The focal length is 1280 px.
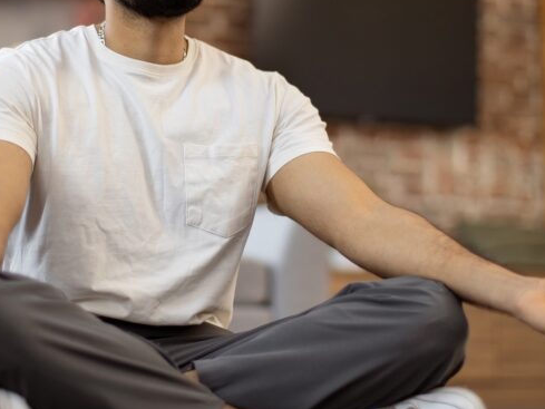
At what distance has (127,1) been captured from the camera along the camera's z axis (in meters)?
1.96

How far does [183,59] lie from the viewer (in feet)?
6.65

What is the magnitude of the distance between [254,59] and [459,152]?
117 cm

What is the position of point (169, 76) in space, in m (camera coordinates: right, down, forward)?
(-0.16, -0.20, 1.97)

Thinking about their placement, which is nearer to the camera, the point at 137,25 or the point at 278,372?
the point at 278,372

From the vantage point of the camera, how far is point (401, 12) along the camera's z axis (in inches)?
235

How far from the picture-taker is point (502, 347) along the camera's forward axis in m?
5.54

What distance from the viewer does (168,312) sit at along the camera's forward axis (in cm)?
183

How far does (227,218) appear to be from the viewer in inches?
74.4

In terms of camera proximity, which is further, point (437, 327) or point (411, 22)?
point (411, 22)

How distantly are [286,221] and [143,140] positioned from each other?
82.1 inches

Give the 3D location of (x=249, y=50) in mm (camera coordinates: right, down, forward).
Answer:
(-106, -696, 5770)

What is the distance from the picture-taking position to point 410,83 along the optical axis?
235 inches

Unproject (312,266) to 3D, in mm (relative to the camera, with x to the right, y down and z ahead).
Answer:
(123, 191, 3949)

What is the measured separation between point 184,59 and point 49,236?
15.3 inches

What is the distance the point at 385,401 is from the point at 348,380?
0.08 meters

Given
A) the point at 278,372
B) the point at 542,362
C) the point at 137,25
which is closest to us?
the point at 278,372

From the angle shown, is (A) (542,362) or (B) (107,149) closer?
(B) (107,149)

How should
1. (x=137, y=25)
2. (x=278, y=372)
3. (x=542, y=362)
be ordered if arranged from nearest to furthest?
(x=278, y=372), (x=137, y=25), (x=542, y=362)

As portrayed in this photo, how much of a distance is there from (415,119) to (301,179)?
161 inches

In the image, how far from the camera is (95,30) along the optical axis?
2051 mm

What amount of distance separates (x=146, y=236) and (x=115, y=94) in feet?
0.78

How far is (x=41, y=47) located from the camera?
6.34ft
